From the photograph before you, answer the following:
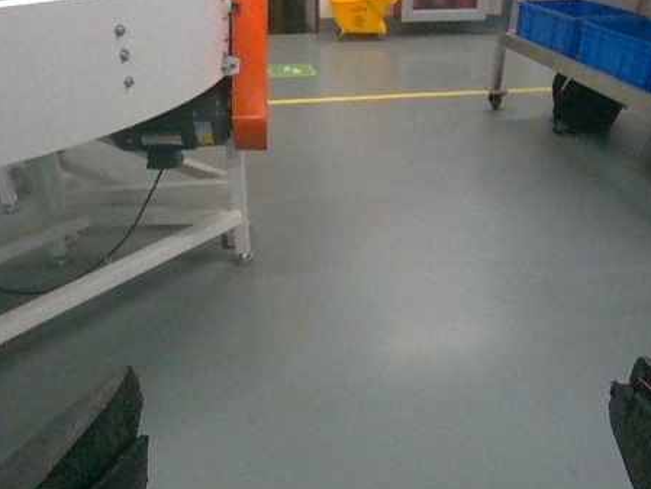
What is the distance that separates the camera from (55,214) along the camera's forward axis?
1719 millimetres

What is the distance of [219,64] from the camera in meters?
1.342

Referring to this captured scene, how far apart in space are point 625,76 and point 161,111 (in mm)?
1764

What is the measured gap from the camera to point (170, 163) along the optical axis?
148.8 centimetres

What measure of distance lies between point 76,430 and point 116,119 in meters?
1.073

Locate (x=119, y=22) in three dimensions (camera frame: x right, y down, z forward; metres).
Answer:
(-0.359, -0.388, 1.023)

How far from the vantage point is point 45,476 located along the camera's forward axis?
0.239ft

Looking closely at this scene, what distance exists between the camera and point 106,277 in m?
1.436

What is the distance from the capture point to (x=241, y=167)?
5.409ft

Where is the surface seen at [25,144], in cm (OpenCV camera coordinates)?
(-49.1, -16.4, 96.4)

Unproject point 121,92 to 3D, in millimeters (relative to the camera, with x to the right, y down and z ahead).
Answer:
(-367, -274, 1057)

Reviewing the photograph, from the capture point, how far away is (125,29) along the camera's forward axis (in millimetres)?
1036

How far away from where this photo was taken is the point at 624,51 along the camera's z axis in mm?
2116

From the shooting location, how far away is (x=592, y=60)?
2.300m
